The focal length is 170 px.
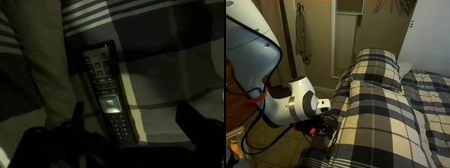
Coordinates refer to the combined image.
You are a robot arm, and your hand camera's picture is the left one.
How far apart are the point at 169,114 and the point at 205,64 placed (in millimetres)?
89

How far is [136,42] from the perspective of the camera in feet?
0.80

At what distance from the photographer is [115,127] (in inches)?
11.91

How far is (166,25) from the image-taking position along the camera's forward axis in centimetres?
22.9

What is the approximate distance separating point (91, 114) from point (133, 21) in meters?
0.17

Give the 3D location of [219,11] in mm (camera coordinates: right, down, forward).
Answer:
(134, -91, 226)

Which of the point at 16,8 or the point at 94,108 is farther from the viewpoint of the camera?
the point at 94,108

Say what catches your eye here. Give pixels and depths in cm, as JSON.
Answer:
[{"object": "remote", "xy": [110, 102], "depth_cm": 27.7}]

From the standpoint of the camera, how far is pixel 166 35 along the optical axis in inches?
9.20

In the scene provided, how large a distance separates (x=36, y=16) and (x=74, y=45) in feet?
0.23

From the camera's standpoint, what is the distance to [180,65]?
0.25 meters

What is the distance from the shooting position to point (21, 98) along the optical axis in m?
0.16

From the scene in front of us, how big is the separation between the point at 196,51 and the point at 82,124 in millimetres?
190

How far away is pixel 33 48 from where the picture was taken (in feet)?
0.69

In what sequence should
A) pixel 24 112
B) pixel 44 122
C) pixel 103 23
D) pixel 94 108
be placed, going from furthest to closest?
pixel 94 108 > pixel 103 23 > pixel 44 122 > pixel 24 112

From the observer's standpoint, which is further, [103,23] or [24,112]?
[103,23]

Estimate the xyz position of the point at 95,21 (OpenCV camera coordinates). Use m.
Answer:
(-0.023, -0.089, 0.243)

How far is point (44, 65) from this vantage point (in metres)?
0.22
